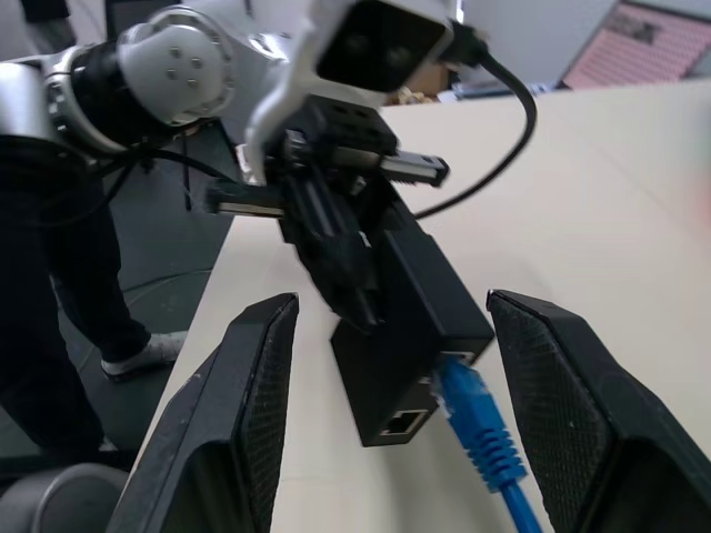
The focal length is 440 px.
I'd like the distance from the camera to pixel 441,26. Roughly is fine.
=> 0.14 m.
Would pixel 349,268 be more than 0.17 m from the camera in this shot?
=> No.
What is the distance between pixel 323,87 and the box @ 413,317, measured point to point? Roughly is fine.
=> 0.09 m.
